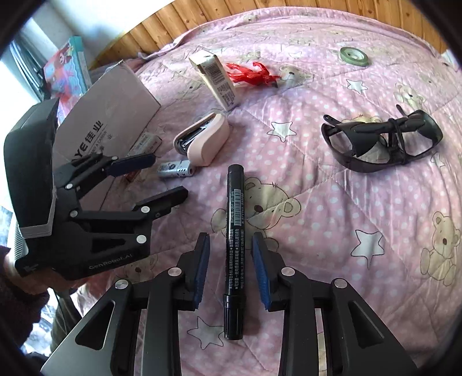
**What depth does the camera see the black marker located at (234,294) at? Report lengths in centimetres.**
about 10.2 cm

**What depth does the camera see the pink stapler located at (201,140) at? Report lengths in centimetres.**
about 16.0 cm

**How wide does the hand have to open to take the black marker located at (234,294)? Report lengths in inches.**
about 0.5 in

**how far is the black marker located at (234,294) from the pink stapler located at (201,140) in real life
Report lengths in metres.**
about 0.132 m

